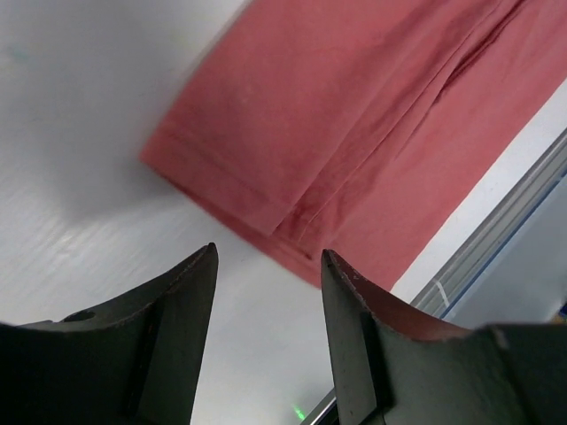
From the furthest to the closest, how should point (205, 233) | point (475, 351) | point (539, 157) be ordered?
point (539, 157) → point (205, 233) → point (475, 351)

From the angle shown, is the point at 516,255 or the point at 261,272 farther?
the point at 516,255

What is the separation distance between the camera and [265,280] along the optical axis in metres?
0.233

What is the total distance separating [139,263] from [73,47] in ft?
0.333

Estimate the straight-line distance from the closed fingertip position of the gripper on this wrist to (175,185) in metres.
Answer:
0.060

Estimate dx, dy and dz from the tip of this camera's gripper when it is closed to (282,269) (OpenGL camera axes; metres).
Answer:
(0.006, -0.020, -0.087)

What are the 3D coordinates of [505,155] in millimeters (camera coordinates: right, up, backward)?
(218, 58, -335)

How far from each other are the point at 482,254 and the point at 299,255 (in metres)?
0.284

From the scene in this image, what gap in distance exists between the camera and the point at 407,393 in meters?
0.056

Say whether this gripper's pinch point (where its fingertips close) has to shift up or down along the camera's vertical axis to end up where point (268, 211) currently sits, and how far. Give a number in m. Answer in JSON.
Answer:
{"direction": "up", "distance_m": 0.020}

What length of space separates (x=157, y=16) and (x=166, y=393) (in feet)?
0.445

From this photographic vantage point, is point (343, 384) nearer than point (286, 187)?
Yes

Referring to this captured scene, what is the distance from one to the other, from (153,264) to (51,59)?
102 mm

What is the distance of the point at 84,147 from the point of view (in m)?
0.143

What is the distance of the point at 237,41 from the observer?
6.09 inches

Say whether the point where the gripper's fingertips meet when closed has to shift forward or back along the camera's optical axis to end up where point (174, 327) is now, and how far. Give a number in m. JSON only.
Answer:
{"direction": "back", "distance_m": 0.056}

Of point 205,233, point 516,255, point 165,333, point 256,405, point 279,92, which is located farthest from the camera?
point 516,255

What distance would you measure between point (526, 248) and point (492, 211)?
0.154 metres

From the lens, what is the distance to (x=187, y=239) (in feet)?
0.616

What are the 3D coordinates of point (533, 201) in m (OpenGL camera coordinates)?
(0.309, 0.016, -0.421)

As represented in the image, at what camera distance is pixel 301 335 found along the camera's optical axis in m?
0.282

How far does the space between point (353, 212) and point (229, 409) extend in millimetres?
185

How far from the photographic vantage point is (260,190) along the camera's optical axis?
0.188 meters

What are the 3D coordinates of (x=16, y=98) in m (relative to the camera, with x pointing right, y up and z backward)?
(-0.097, 0.042, -0.125)

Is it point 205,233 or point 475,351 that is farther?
point 205,233

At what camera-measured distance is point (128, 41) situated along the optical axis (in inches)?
5.33

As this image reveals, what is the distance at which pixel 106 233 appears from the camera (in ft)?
0.535
